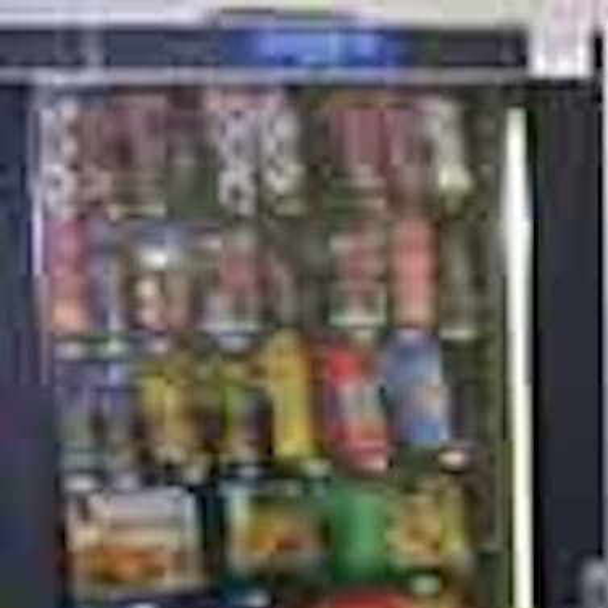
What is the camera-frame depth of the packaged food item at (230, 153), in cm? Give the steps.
Opposite edges: (229, 90), (242, 217)
True size across the line of sight ≈ 18.7 cm
Size in the image = √((242 - 229)² + (217 - 90)²) = 128 px
Focal length ≈ 1950 px
Depth = focal length × true size / size in the image = 1950 × 18.7 / 128 = 284.9 cm
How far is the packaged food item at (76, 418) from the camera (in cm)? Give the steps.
Opposite edges: (74, 361), (86, 472)
True size across the line of sight ≈ 16.1 cm
Size in the image = √((86 - 74)² + (472 - 361)²) = 112 px
Depth = focal length × true size / size in the image = 1950 × 16.1 / 112 = 280.3 cm
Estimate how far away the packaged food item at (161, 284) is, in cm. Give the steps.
Opposite edges: (161, 223), (163, 332)
True size across the line of sight ≈ 16.1 cm
Size in the image = √((163 - 161)² + (332 - 223)²) = 109 px
Depth = focal length × true size / size in the image = 1950 × 16.1 / 109 = 288.0 cm
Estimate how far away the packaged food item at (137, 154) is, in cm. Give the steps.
Opposite edges: (141, 91), (141, 216)
True size across the line of sight ≈ 18.2 cm
Size in the image = 216 - 91 = 125 px
Depth = focal length × true size / size in the image = 1950 × 18.2 / 125 = 283.9 cm
